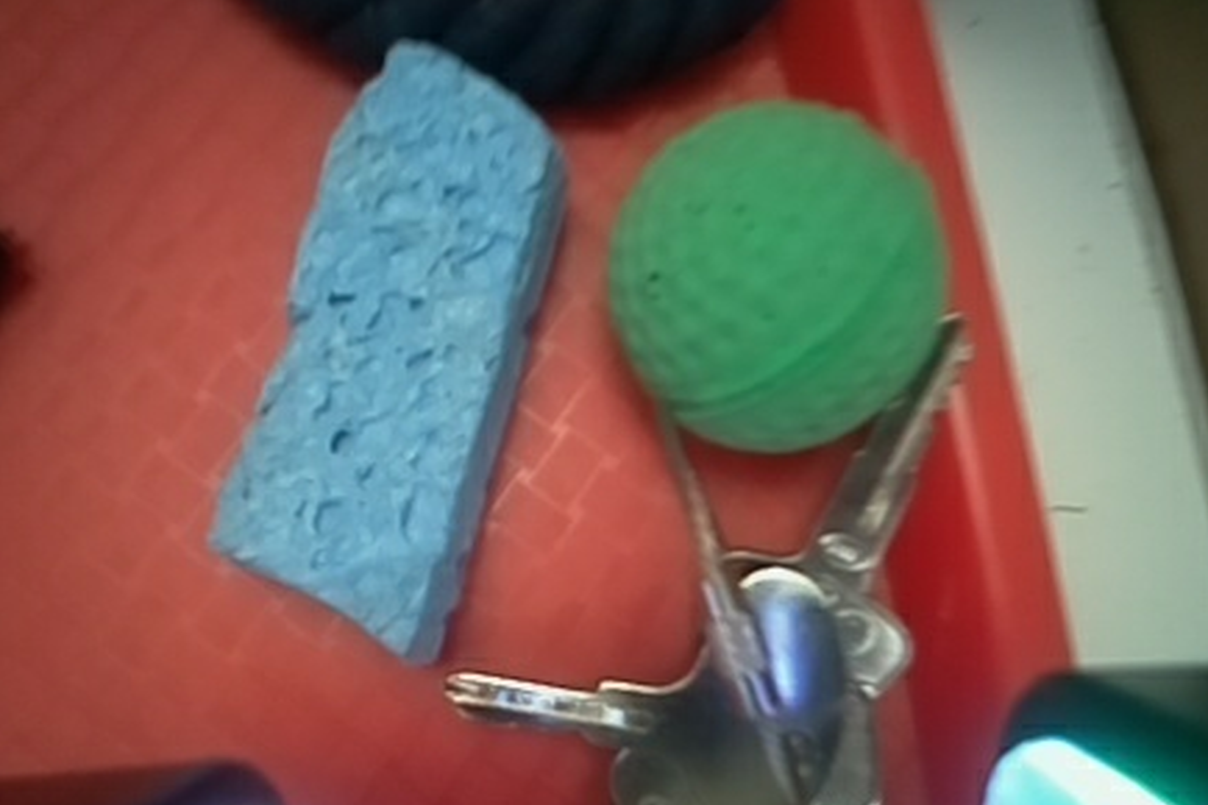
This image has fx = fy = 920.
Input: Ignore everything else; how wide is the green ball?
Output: 38 mm
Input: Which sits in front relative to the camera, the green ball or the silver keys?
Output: the green ball
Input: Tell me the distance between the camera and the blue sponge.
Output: 104 mm
